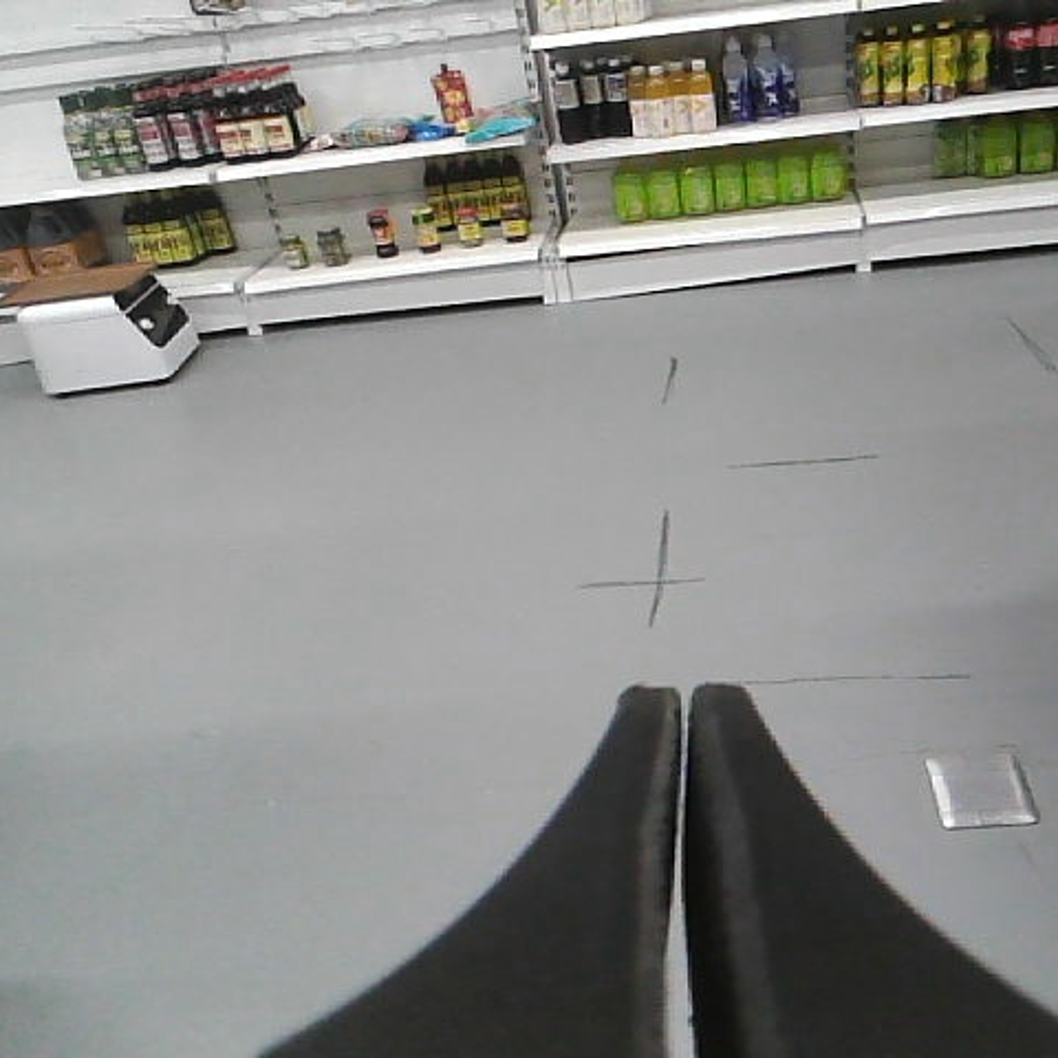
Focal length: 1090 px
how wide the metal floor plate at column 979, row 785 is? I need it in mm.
118 mm

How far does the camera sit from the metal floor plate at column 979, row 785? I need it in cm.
138.9 cm

